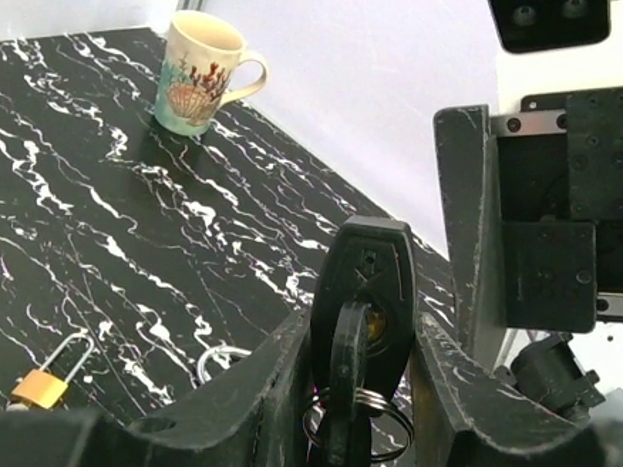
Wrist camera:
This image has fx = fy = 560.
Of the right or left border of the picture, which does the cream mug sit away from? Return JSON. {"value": "right"}
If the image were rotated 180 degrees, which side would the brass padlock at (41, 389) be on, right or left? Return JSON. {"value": "right"}
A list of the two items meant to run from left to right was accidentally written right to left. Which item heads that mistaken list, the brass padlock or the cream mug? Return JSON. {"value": "the cream mug"}
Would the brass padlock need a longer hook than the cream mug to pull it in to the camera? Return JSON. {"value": "no"}
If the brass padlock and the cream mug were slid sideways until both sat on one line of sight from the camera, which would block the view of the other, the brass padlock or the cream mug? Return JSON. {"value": "the brass padlock"}
